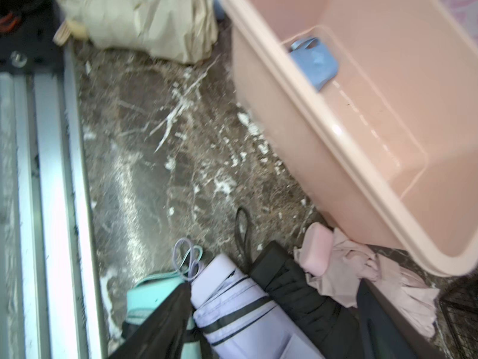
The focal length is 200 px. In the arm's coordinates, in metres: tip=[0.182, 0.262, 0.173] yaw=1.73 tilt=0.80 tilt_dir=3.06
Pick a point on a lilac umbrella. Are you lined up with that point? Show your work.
Lilac umbrella: at (237, 298)
Where the gripper would land if it went straight down: (239, 269)
Gap right in the picture ≈ -0.003 m
Gap up in the picture ≈ -0.024 m
Picture right, in the arm's axes = (cos(yaw), sin(yaw)) = (cos(1.73), sin(1.73)) = (-0.159, 0.987)
Picture up, in the arm's axes = (-sin(yaw), cos(yaw)) = (-0.987, -0.159)
Move = gap right × picture right + gap up × picture up = -0.003 × (-0.159, 0.987) + (-0.024) × (-0.987, -0.159) = (0.024, 0.001) m
New position = tip + move = (0.182, 0.262) + (0.024, 0.001) = (0.206, 0.263) m
Distance to move = √(0.024² + 0.001²) = 0.024 m
Lined up (within 0.02 m)? 0.024 ≥ 0.02, so no
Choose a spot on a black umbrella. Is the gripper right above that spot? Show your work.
Black umbrella: at (299, 289)
Where the gripper would land if it went straight down: (239, 269)
Gap right in the picture ≈ 0.065 m
Gap up in the picture ≈ -0.019 m
Picture right, in the arm's axes = (cos(yaw), sin(yaw)) = (cos(1.73), sin(1.73)) = (-0.159, 0.987)
Picture up, in the arm's axes = (-sin(yaw), cos(yaw)) = (-0.987, -0.159)
Move = gap right × picture right + gap up × picture up = 0.065 × (-0.159, 0.987) + (-0.019) × (-0.987, -0.159) = (0.008, 0.067) m
New position = tip + move = (0.182, 0.262) + (0.008, 0.067) = (0.190, 0.329) m
Distance to move = √(0.008² + 0.067²) = 0.067 m
Lined up (within 0.02 m)? 0.067 ≥ 0.02, so no
